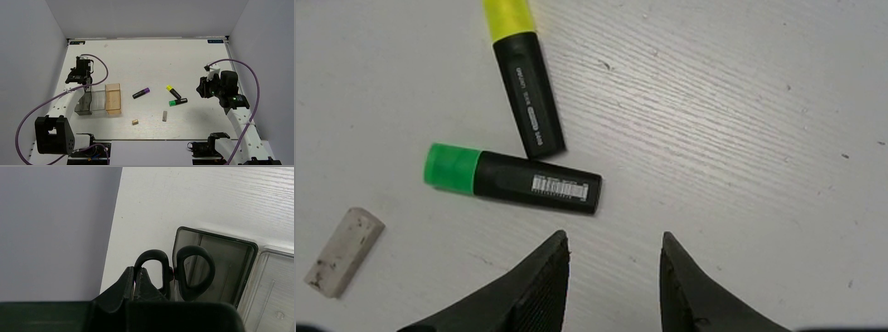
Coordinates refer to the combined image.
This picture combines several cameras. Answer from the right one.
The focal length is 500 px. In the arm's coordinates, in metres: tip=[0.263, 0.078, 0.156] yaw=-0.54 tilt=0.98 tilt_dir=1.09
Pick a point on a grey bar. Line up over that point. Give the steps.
Grey bar: pixel (344, 251)
Going straight down, the gripper lands at: (644, 238)
Error right in the image ~ -0.182 m
Error up in the image ~ -0.009 m
Image right, in the arm's axes = (cos(yaw), sin(yaw)) = (cos(-0.54), sin(-0.54)) = (0.858, -0.514)
Image up, in the arm's axes = (-sin(yaw), cos(yaw)) = (0.514, 0.858)
Move = error right * image right + error up * image up = -0.182 * (0.858, -0.514) + (-0.009) * (0.514, 0.858) = (-0.161, 0.086) m
Goal = tip + move = (0.263, 0.078) + (-0.161, 0.086) = (0.102, 0.164) m
Length of the move = sqrt((-0.161)**2 + 0.086**2) = 0.183 m
Lined up to begin with (within 0.02 m)? 0.183 >= 0.02, so no
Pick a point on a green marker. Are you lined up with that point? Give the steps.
Green marker: pixel (510, 176)
Going straight down, the gripper lands at: (644, 238)
Error right in the image ~ -0.077 m
Error up in the image ~ 0.035 m
Image right, in the arm's axes = (cos(yaw), sin(yaw)) = (cos(-0.54), sin(-0.54)) = (0.858, -0.514)
Image up, in the arm's axes = (-sin(yaw), cos(yaw)) = (0.514, 0.858)
Move = error right * image right + error up * image up = -0.077 * (0.858, -0.514) + 0.035 * (0.514, 0.858) = (-0.048, 0.070) m
Goal = tip + move = (0.263, 0.078) + (-0.048, 0.070) = (0.215, 0.148) m
Length of the move = sqrt((-0.048)**2 + 0.070**2) = 0.085 m
Lined up (within 0.02 m)? 0.085 >= 0.02, so no
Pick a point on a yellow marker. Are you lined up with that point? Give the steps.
Yellow marker: pixel (523, 68)
Going straight down, the gripper lands at: (644, 238)
Error right in the image ~ -0.070 m
Error up in the image ~ 0.100 m
Image right, in the arm's axes = (cos(yaw), sin(yaw)) = (cos(-0.54), sin(-0.54)) = (0.858, -0.514)
Image up, in the arm's axes = (-sin(yaw), cos(yaw)) = (0.514, 0.858)
Move = error right * image right + error up * image up = -0.070 * (0.858, -0.514) + 0.100 * (0.514, 0.858) = (-0.009, 0.122) m
Goal = tip + move = (0.263, 0.078) + (-0.009, 0.122) = (0.254, 0.200) m
Length of the move = sqrt((-0.009)**2 + 0.122**2) = 0.122 m
Lined up (within 0.02 m)? 0.122 >= 0.02, so no
